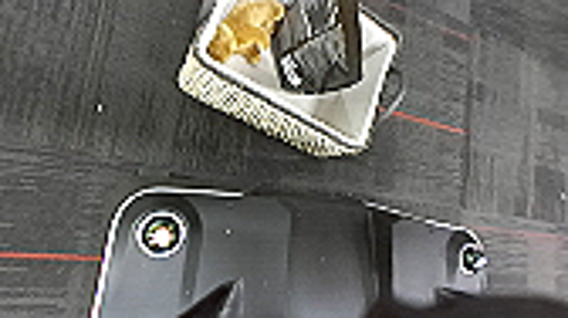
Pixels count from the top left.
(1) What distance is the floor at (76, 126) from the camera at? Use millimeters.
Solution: 571 millimeters.
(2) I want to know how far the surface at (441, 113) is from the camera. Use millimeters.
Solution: 966 millimeters.
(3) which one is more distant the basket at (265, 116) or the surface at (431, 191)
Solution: The surface at (431, 191).
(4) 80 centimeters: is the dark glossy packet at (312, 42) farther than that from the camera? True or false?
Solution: False.
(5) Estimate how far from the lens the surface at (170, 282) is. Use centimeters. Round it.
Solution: 37 centimeters.
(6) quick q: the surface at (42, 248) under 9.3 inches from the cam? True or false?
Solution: False.
